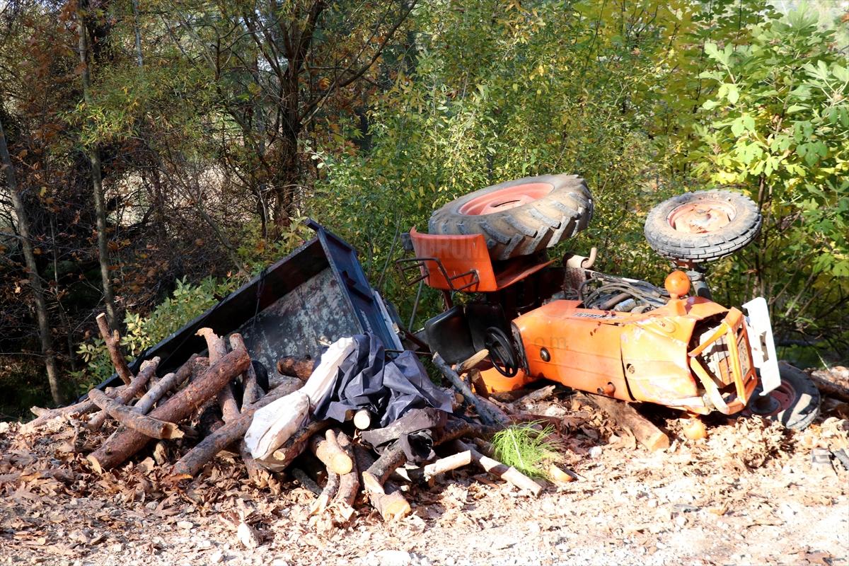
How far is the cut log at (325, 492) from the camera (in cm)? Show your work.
Endpoints: (334, 473), (313, 515)
True size ≈ 26.6 cm
Size in the image = √((334 − 313)² + (515 − 473)²) = 47 px
Focal length ≈ 800 px
Distance from the camera = focal length × true size ÷ size in the image = 800 × 26.6 ÷ 47 = 452.8 cm
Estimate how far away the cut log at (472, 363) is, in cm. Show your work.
Endpoints: (455, 371), (488, 352)
True size ≈ 29.8 cm
Size in the image = √((488 − 455)² + (371 − 352)²) = 38 px
Distance from the camera = focal length × true size ÷ size in the image = 800 × 29.8 ÷ 38 = 627.4 cm
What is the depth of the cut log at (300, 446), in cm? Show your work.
Endpoints: (273, 469), (327, 420)
True size ≈ 43.1 cm
Size in the image = √((327 − 273)² + (469 − 420)²) = 73 px
Distance from the camera = focal length × true size ÷ size in the image = 800 × 43.1 ÷ 73 = 472.3 cm
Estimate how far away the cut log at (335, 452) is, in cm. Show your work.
Endpoints: (318, 436), (344, 475)
True size ≈ 27.1 cm
Size in the image = √((344 − 318)² + (475 − 436)²) = 47 px
Distance from the camera = focal length × true size ÷ size in the image = 800 × 27.1 ÷ 47 = 461.3 cm
